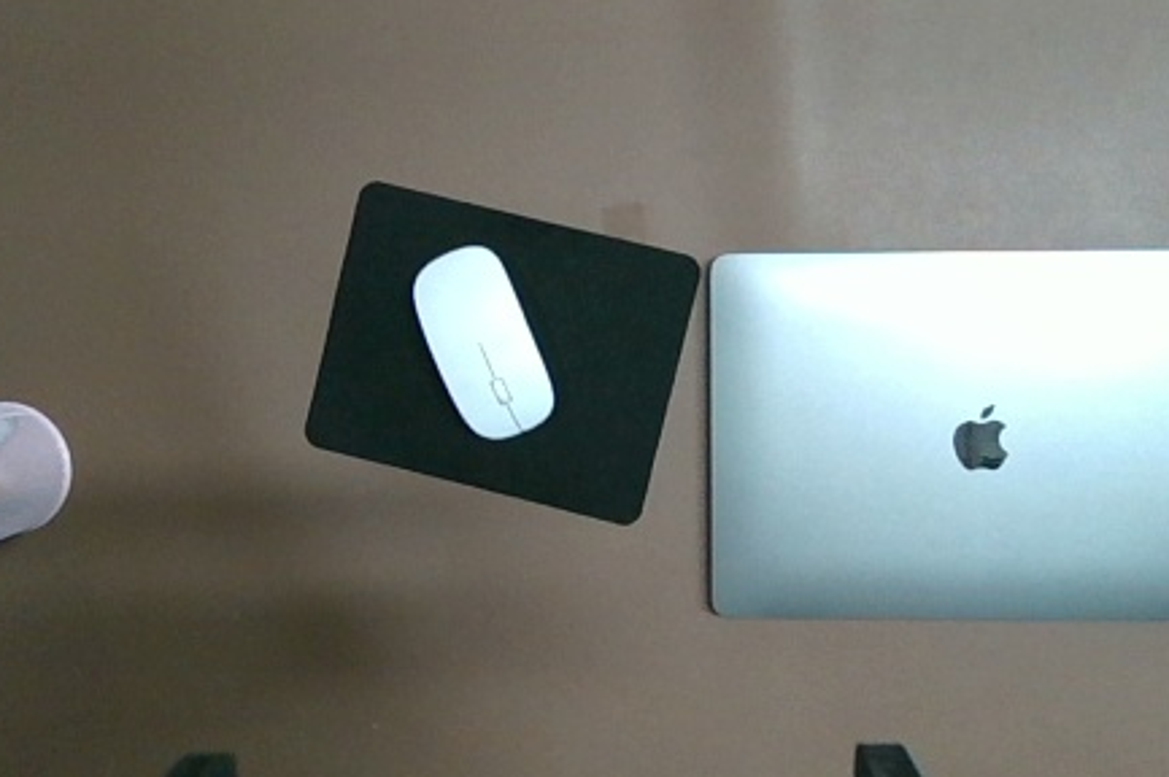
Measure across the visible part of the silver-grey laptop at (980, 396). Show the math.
Real size ≈ 20.8 cm
Opposite edges: (980, 252), (980, 616)
Size in pixels = 616 − 252 = 364 px
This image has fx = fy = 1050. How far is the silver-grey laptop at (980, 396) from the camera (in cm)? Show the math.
Distance from the camera = focal length × real size / size in pixels = 1050 × 20.8 / 364 = 60.0 cm
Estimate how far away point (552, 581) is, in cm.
62.2
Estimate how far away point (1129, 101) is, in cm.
58.6
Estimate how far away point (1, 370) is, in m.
0.64
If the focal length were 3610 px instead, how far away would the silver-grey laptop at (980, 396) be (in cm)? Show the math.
Distance from the camera = focal length × real size / size in pixels = 3610 × 20.8 / 364 = 206.3 cm
